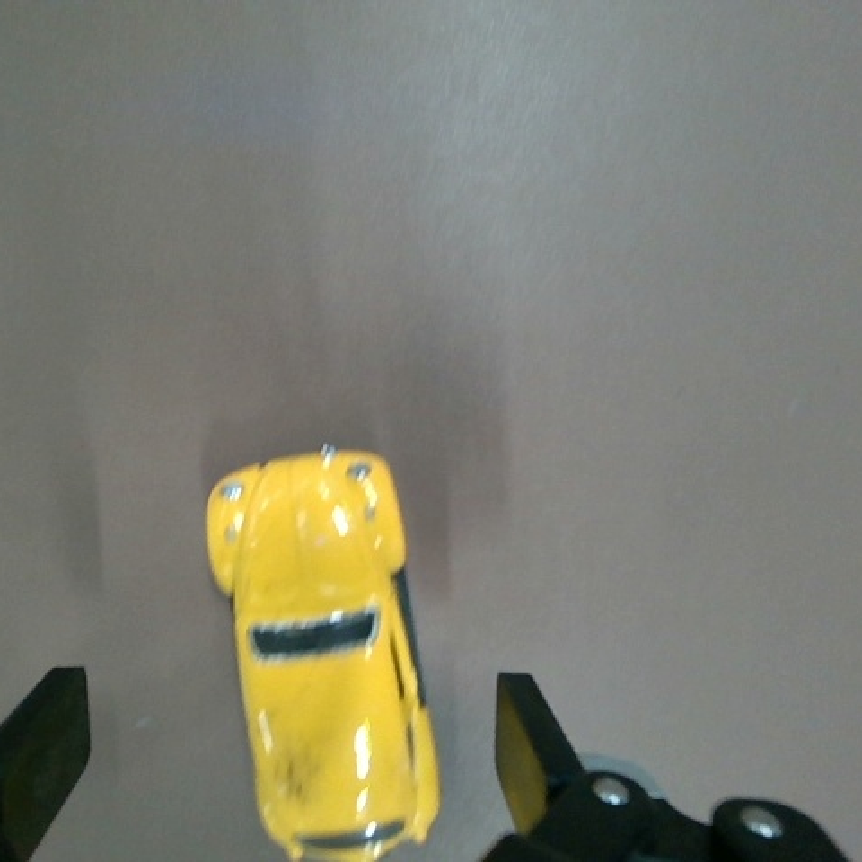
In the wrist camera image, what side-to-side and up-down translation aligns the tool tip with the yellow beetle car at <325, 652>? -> 0.7 centimeters to the right, 1.4 centimeters up.
